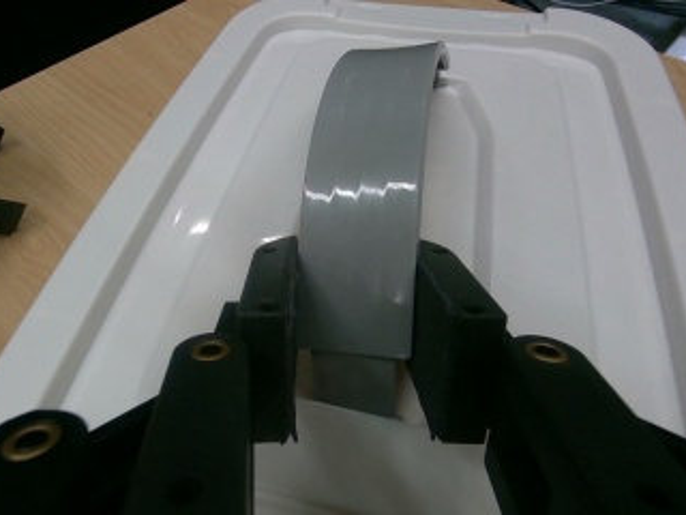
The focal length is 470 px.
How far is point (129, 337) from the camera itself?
0.110 metres

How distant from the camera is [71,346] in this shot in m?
0.101

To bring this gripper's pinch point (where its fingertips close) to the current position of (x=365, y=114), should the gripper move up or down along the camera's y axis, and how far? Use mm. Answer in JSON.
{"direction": "up", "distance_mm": 36}

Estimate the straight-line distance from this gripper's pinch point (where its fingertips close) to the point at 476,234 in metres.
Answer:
0.043

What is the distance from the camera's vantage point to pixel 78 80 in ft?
1.283

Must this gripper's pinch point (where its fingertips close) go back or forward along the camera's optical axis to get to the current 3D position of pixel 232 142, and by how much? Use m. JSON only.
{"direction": "forward", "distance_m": 0.051}

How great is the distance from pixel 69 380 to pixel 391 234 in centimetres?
7.9

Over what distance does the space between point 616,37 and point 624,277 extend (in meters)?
0.120

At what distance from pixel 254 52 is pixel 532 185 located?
0.122 meters

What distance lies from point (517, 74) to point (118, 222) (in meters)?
0.154

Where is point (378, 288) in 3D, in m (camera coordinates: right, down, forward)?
(0.006, 0.005, 0.083)

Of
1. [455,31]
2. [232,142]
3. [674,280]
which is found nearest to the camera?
[674,280]

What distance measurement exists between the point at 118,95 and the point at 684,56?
1.675 metres

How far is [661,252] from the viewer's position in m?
0.115

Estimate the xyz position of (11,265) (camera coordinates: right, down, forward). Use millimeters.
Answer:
(-209, 5, 274)

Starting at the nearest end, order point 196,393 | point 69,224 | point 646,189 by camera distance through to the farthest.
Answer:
point 196,393 < point 646,189 < point 69,224

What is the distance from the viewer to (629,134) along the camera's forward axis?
6.03 inches

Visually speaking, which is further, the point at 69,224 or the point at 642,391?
the point at 69,224

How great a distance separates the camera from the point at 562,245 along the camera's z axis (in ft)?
0.408

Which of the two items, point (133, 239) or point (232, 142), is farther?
point (232, 142)

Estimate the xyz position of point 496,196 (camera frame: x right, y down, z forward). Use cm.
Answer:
(4.4, -1.8, 14.0)

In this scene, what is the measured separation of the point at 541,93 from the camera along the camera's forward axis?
0.176m

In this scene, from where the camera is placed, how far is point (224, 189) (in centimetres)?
14.9

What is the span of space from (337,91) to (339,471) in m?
0.078

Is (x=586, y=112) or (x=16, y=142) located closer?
(x=586, y=112)

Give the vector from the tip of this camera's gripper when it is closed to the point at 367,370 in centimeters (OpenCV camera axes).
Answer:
(0.5, 1.2, -2.7)

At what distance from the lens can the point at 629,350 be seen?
105 millimetres
